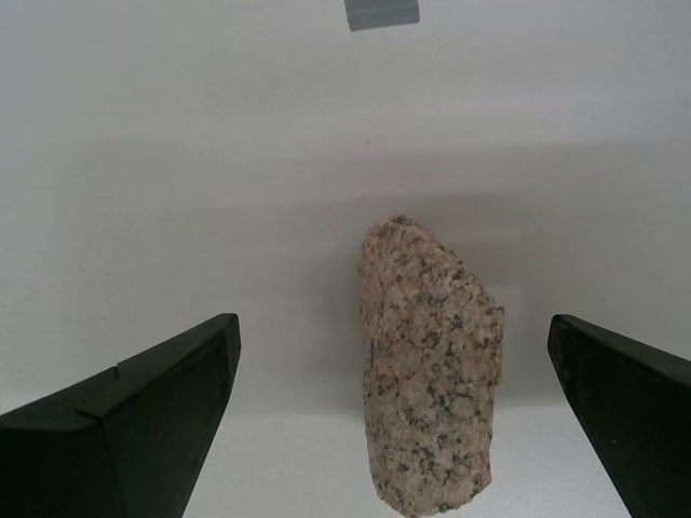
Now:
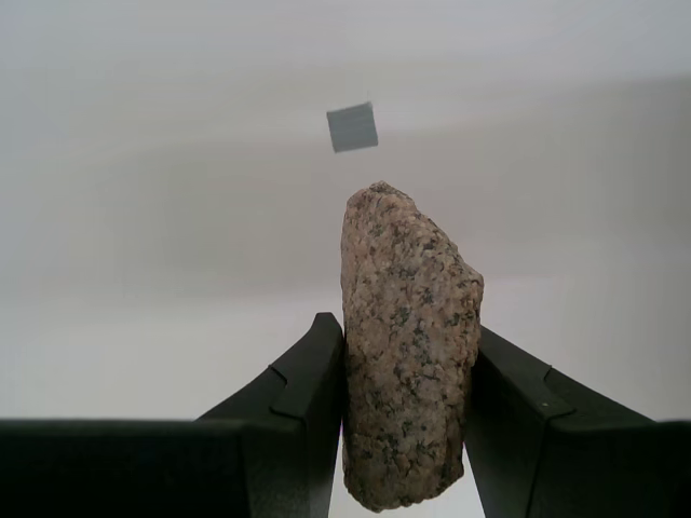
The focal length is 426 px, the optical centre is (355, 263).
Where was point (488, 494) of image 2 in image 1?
on the gripper
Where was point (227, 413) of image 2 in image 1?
on the gripper
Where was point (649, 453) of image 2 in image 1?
on the gripper
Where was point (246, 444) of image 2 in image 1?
on the gripper
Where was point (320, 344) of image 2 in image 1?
on the gripper
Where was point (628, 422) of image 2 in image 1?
on the gripper
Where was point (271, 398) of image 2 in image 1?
on the gripper
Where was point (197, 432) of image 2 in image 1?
on the gripper
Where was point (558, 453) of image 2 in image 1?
on the gripper
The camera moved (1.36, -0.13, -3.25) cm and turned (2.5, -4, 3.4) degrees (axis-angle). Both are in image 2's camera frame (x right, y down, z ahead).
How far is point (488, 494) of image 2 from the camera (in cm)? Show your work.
Match in image 1: it moves with the camera, so can't triangulate
Estimated depth ≈ 7.8 cm
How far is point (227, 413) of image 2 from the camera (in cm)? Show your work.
Match in image 1: it moves with the camera, so can't triangulate
Estimated depth ≈ 5.9 cm
